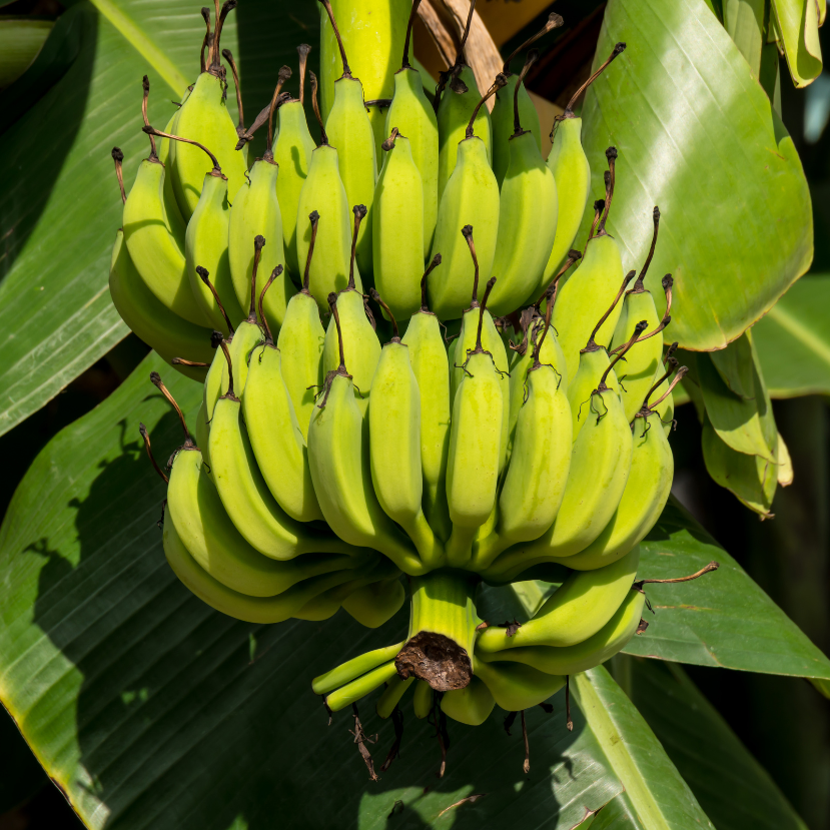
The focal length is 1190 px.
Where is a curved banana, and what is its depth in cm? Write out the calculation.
Position in the image: (433, 406)
Edge pixels: (435, 256), (443, 541)
Size in pixels = sqrt((443 - 435)**2 + (541 - 256)**2) = 285 px
True size ~ 15.9 cm
Distance from the camera = focal length * true size / size in pixels = 1190 * 15.9 / 285 = 66.4 cm
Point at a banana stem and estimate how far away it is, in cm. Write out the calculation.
Position in the image: (441, 630)
Edge pixels: (434, 688), (449, 570)
Size in pixels = sqrt((449 - 434)**2 + (688 - 570)**2) = 119 px
True size ~ 6.5 cm
Distance from the camera = focal length * true size / size in pixels = 1190 * 6.5 / 119 = 65.0 cm
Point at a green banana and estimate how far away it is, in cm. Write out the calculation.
Position in the image: (475, 446)
Edge pixels: (463, 566), (491, 277)
Size in pixels = sqrt((491 - 463)**2 + (566 - 277)**2) = 290 px
True size ~ 15.3 cm
Distance from the camera = focal length * true size / size in pixels = 1190 * 15.3 / 290 = 62.8 cm
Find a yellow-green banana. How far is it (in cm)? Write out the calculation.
Position in the image: (350, 470)
Edge pixels: (330, 295), (404, 572)
Size in pixels = sqrt((404 - 330)**2 + (572 - 295)**2) = 287 px
True size ~ 15.3 cm
Distance from the camera = focal length * true size / size in pixels = 1190 * 15.3 / 287 = 63.4 cm
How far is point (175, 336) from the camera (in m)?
0.777
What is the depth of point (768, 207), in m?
0.836
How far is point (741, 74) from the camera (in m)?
0.847
